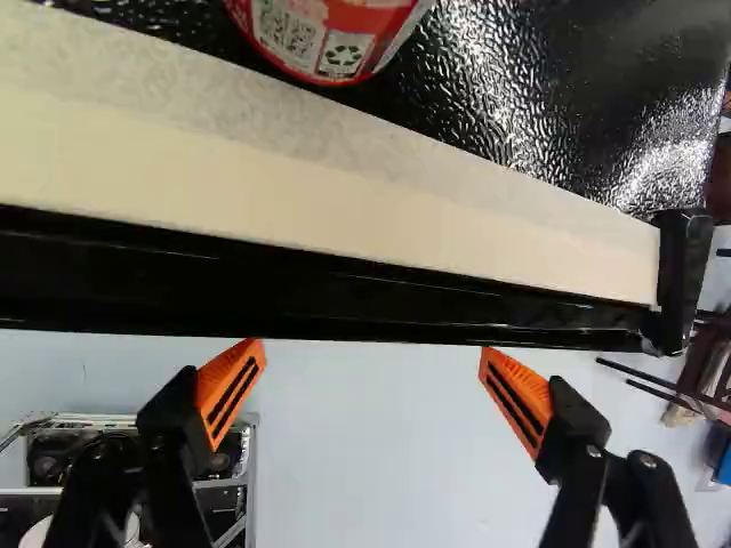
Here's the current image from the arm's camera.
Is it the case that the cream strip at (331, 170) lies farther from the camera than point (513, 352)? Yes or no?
no

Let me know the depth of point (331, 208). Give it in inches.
4.0 in

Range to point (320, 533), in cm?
102.5 cm

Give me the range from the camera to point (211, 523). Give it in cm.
55.2 cm

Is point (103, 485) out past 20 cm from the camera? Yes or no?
no

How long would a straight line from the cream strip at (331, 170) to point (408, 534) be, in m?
1.615 m

